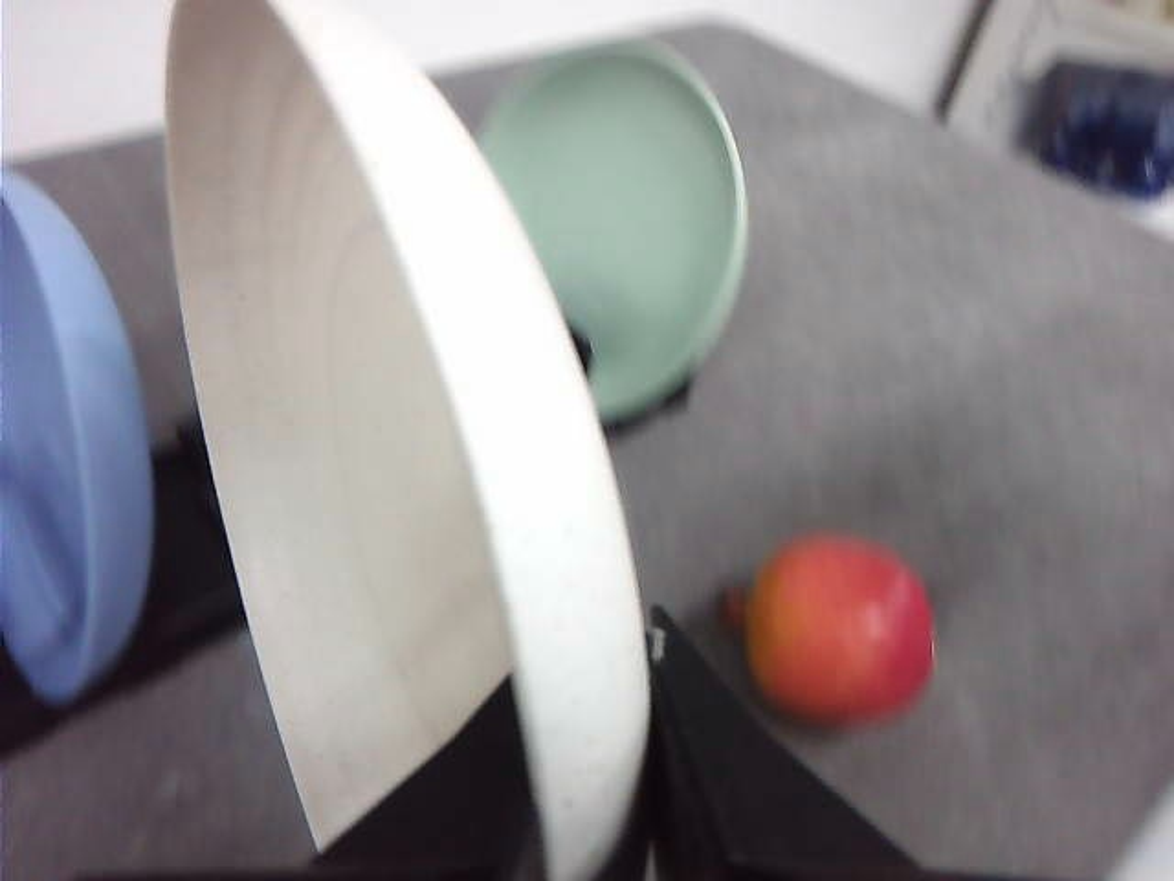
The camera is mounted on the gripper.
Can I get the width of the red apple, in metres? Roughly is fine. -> approx. 0.07 metres
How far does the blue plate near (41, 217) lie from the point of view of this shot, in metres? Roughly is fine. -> approx. 0.24 metres
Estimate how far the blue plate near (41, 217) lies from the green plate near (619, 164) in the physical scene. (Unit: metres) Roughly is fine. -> approx. 0.29 metres
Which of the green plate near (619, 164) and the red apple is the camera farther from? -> the green plate
